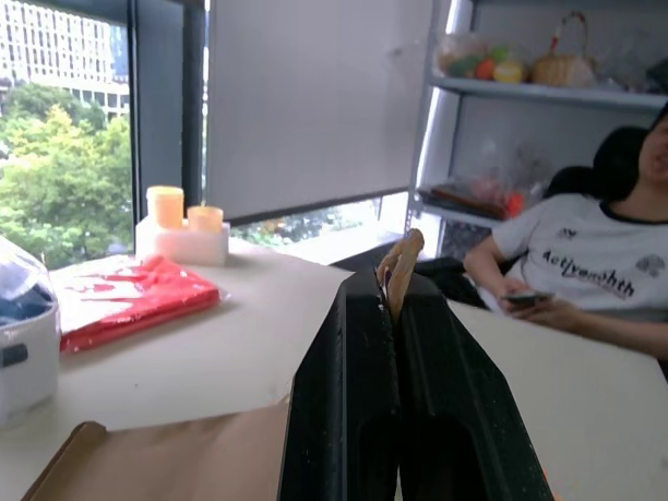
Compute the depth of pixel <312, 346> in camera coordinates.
Its depth is about 71 millimetres.
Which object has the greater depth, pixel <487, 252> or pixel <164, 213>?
The more distant is pixel <487, 252>.
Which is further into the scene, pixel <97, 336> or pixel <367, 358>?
Farther: pixel <97, 336>
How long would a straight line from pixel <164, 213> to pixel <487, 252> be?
Close to 718 millimetres.
